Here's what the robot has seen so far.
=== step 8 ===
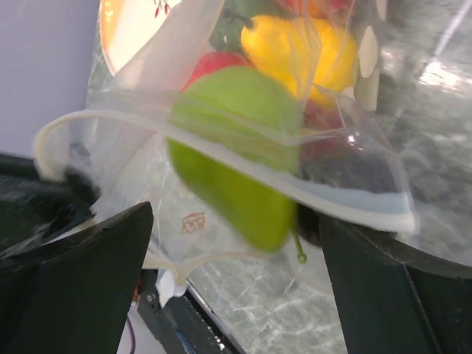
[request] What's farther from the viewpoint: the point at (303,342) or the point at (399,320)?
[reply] Probably the point at (303,342).
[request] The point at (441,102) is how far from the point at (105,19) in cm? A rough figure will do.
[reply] The distance is about 48 centimetres.
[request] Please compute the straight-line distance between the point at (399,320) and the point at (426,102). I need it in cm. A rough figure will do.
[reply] About 18 centimetres.
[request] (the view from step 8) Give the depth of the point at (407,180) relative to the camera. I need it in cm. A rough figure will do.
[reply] Depth: 22 centimetres.
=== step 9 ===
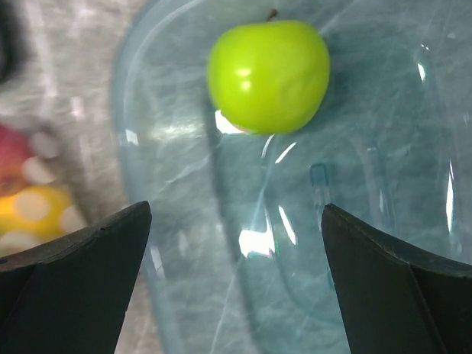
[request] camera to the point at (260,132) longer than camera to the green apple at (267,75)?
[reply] Yes.
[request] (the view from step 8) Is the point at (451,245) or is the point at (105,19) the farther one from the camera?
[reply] The point at (105,19), I'd say.
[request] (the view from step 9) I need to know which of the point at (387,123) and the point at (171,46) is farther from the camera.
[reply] The point at (171,46) is further.
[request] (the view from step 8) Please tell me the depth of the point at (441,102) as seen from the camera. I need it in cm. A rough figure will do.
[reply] Approximately 20 centimetres.
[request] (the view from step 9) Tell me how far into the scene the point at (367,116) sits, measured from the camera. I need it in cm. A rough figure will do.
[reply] About 22 centimetres.
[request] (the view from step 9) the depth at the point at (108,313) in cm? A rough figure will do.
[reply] Maybe 11 centimetres.
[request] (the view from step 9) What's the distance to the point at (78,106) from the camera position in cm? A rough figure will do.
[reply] That's 31 centimetres.
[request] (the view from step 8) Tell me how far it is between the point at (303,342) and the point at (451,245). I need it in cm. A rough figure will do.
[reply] About 17 centimetres, straight-line.
